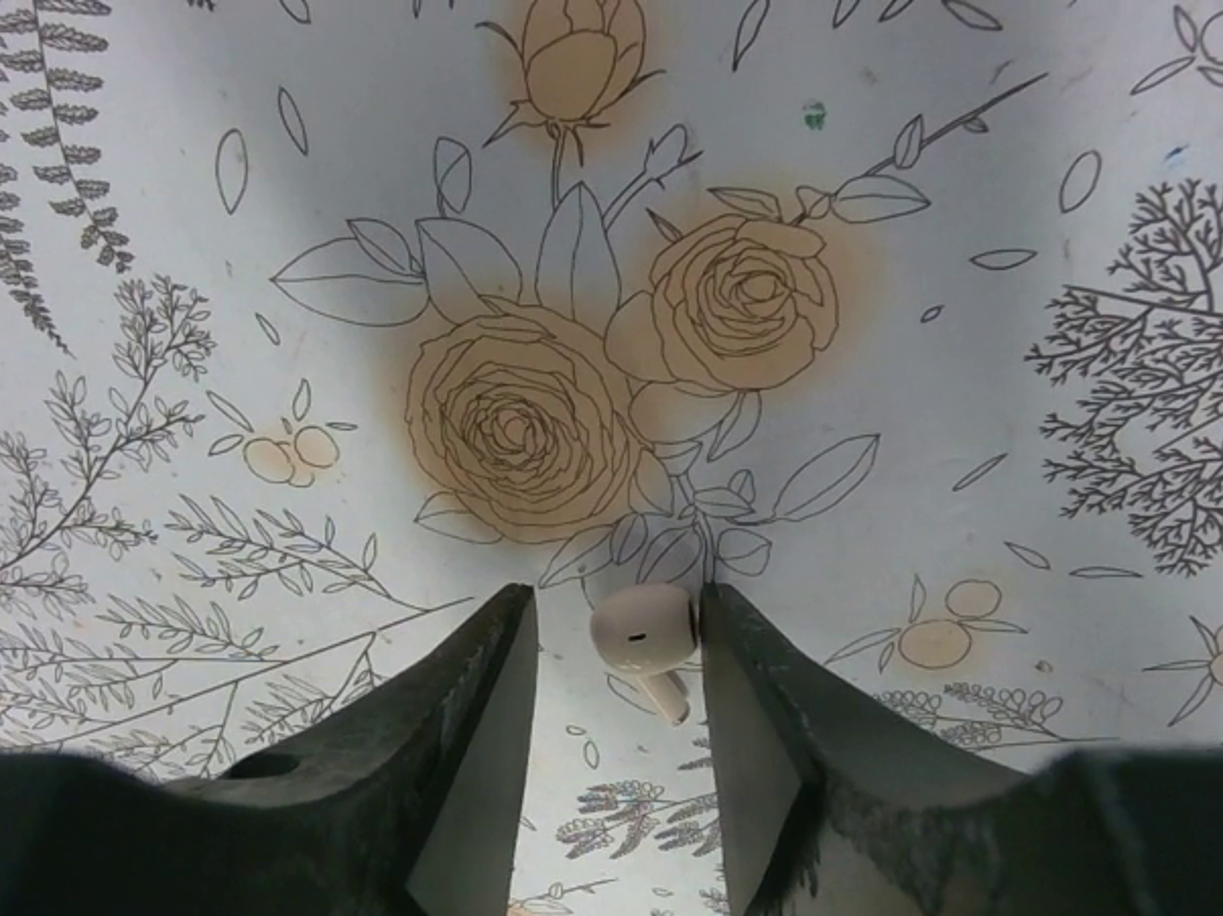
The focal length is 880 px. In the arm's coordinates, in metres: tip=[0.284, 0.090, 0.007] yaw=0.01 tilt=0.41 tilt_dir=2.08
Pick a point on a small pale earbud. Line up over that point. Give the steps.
Small pale earbud: pixel (640, 620)
Where the gripper would land: (619, 600)
Error right in the image: about 0.004 m
Error up in the image: about -0.002 m
Image right, in the arm's axes = (cos(yaw), sin(yaw)) = (cos(0.01), sin(0.01)) = (1.000, 0.010)
Image up, in the arm's axes = (-sin(yaw), cos(yaw)) = (-0.010, 1.000)
Move = error right * image right + error up * image up = 0.004 * (1.000, 0.010) + (-0.002) * (-0.010, 1.000) = (0.004, -0.002) m
Target = tip + move = (0.284, 0.090) + (0.004, -0.002) = (0.288, 0.088) m
Distance to move = sqrt(0.004^2 + (-0.002)^2) = 0.004 m
Lined up to begin with (within 0.02 m)? 0.004 < 0.02, so yes
